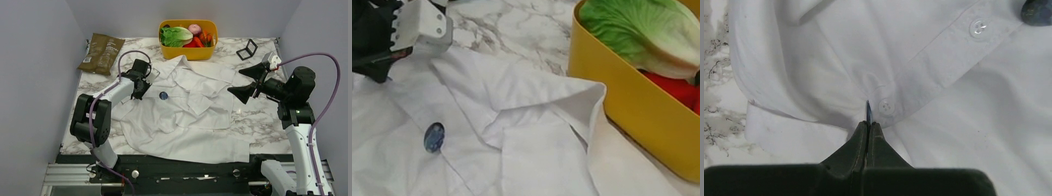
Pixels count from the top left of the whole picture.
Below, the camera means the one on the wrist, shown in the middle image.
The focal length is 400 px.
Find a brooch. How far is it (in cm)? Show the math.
Location: (433, 136)
Opposite edges: (434, 123), (434, 152)
Apparent span = 152 − 123 = 29 px
Physical span ≈ 4.0 cm
Distance from the camera = focal length × physical span ÷ apparent span = 400 × 4.0 ÷ 29 = 55.2 cm
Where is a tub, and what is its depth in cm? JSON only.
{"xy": [655, 130], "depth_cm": 51.1}
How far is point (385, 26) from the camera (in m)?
0.47
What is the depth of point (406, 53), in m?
0.48
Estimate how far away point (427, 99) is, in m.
0.62
